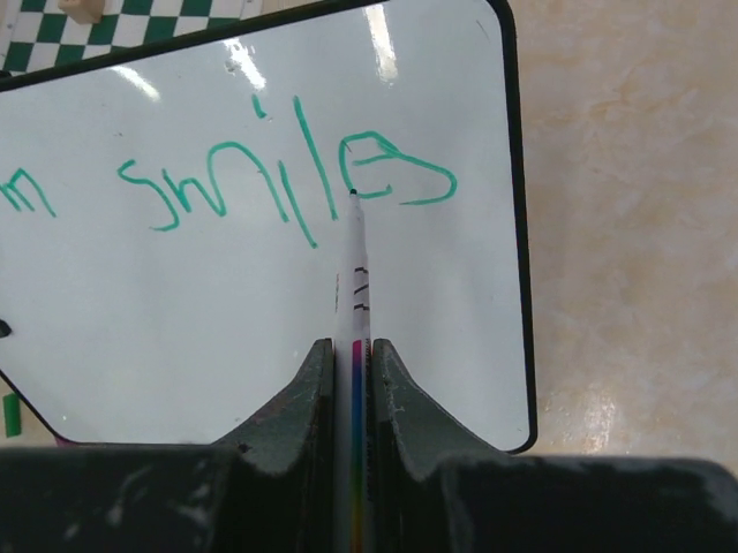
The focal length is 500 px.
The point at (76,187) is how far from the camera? 28 cm
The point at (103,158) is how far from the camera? 27 cm
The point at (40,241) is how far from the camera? 31 cm
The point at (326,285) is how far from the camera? 29 cm
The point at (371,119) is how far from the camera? 23 cm
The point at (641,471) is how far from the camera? 3 cm
